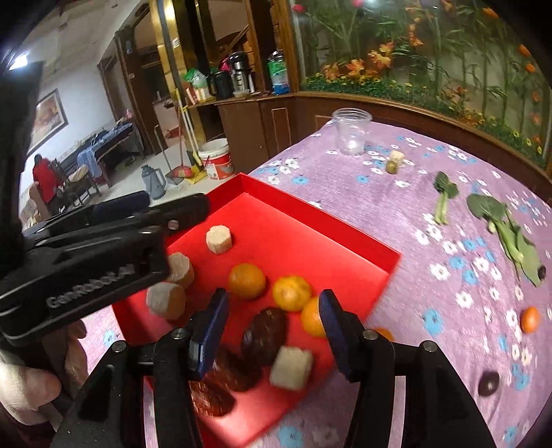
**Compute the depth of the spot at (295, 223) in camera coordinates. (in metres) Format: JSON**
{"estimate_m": 0.256}

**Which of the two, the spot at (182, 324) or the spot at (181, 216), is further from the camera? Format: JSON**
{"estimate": "spot at (182, 324)"}

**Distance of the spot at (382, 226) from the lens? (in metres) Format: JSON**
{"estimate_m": 0.244}

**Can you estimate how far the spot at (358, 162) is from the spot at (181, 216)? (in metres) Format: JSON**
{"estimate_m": 0.357}

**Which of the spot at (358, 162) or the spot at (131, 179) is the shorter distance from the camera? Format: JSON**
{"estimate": "spot at (358, 162)"}

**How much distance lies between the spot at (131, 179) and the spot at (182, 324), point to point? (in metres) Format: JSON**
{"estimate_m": 3.120}

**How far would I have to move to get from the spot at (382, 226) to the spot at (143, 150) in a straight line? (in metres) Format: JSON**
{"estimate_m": 4.027}

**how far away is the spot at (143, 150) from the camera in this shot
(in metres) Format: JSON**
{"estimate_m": 3.040}

